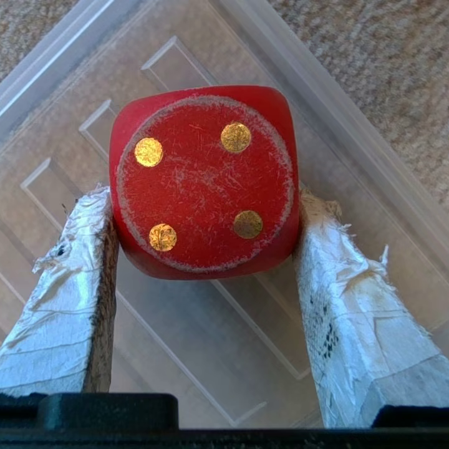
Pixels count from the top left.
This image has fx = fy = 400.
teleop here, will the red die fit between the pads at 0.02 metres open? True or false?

false

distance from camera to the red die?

around 0.111 metres

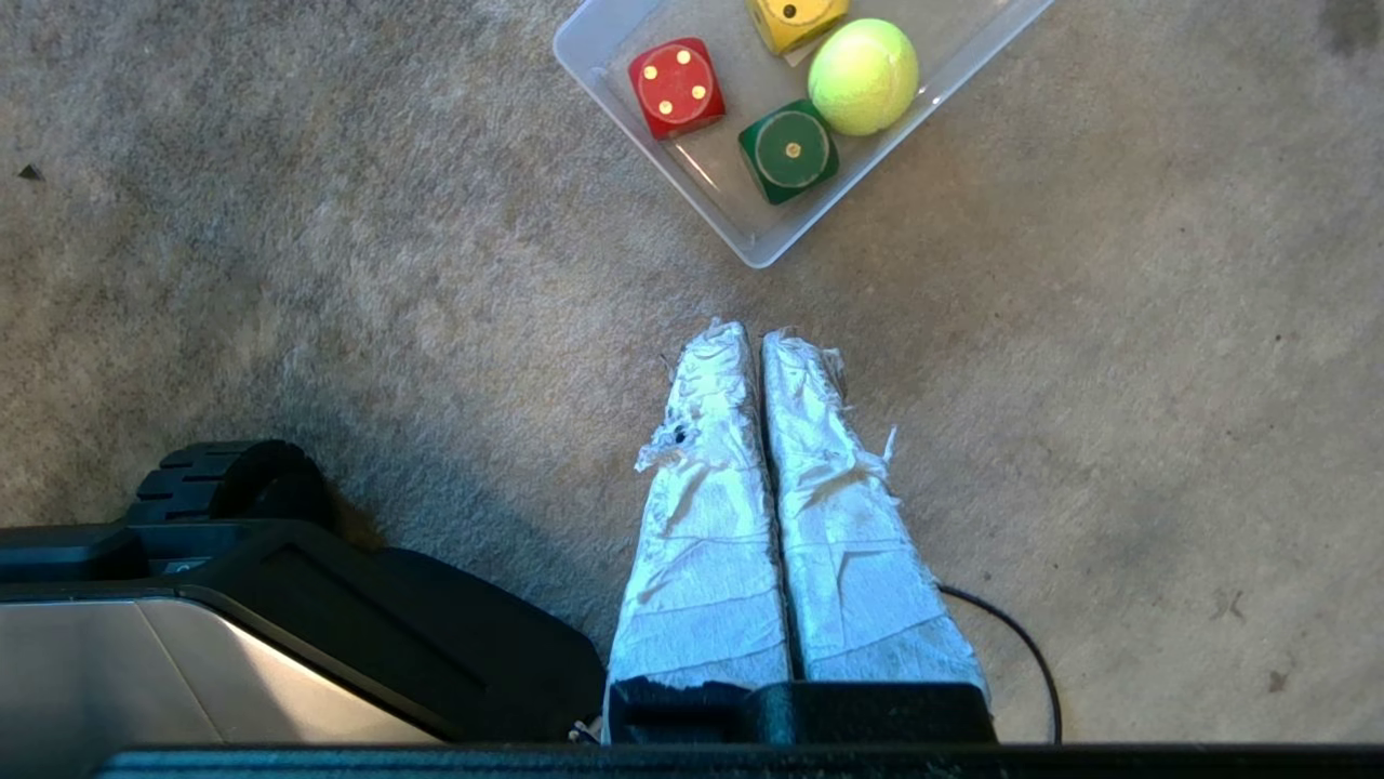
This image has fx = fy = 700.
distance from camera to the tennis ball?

around 0.402 metres

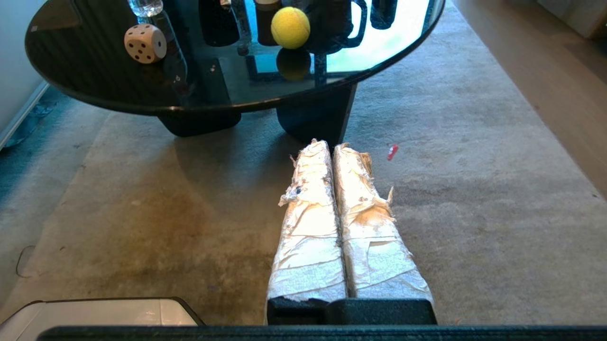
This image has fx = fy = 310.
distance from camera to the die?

around 0.510 metres

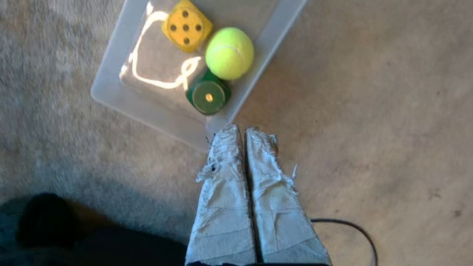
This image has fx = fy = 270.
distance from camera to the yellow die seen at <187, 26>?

around 0.330 metres

